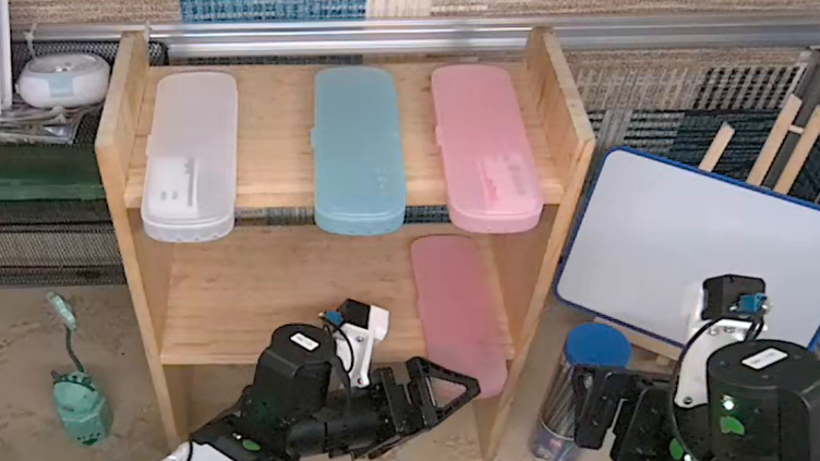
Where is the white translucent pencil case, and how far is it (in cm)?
(189, 182), 67.6 cm
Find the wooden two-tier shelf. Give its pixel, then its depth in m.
(241, 196), 0.697 m
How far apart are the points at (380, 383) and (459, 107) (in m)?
0.260
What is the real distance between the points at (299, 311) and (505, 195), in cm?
30.5
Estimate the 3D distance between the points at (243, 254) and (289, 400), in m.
0.324
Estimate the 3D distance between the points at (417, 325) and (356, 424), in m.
0.178
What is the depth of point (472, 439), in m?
1.051
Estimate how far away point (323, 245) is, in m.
0.963
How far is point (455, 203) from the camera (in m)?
0.661
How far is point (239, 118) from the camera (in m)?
0.760
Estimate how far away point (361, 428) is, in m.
0.755
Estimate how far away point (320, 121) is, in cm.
73.8
